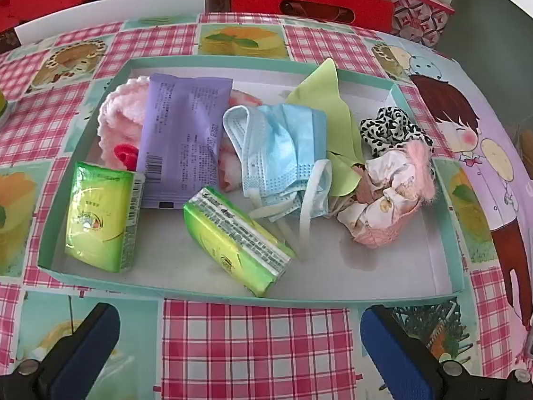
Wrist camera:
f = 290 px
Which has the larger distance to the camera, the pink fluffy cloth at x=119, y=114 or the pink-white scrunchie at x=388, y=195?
The pink fluffy cloth.
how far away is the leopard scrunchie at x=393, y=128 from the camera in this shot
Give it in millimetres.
215 millimetres.
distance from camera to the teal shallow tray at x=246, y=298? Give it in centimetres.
15.3 centimetres.
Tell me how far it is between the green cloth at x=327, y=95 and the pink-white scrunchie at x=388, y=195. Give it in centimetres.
13.4 centimetres.
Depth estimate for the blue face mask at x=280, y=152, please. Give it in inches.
7.4 inches.
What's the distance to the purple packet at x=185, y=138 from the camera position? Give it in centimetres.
19.4 centimetres.
